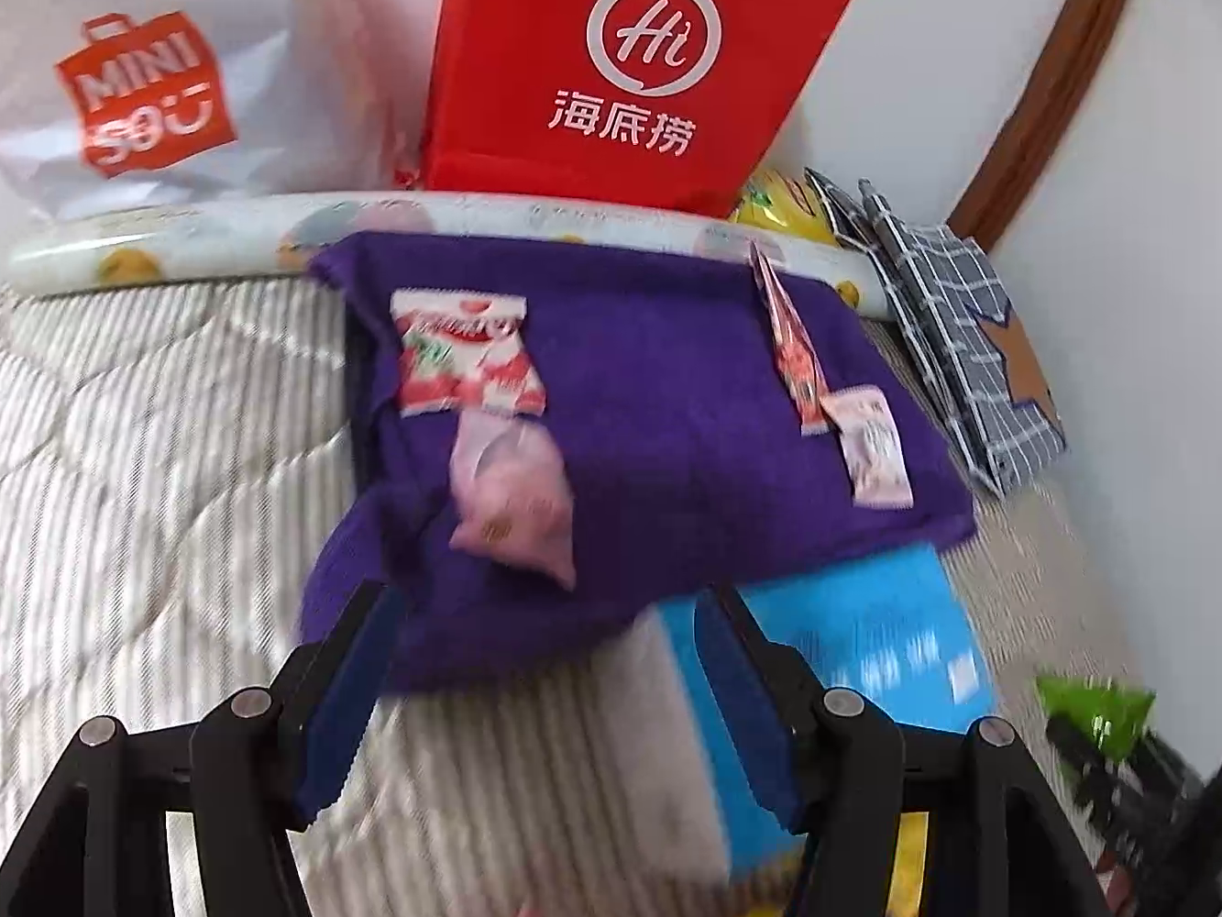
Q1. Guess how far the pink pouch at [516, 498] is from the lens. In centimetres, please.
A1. 20 cm

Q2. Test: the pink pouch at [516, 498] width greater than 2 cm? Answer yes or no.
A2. yes

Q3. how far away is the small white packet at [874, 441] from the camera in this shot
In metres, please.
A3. 0.28 m

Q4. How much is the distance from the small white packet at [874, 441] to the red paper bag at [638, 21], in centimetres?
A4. 28 cm

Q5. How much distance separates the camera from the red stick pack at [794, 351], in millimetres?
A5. 318 mm

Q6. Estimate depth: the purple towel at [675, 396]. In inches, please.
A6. 12 in

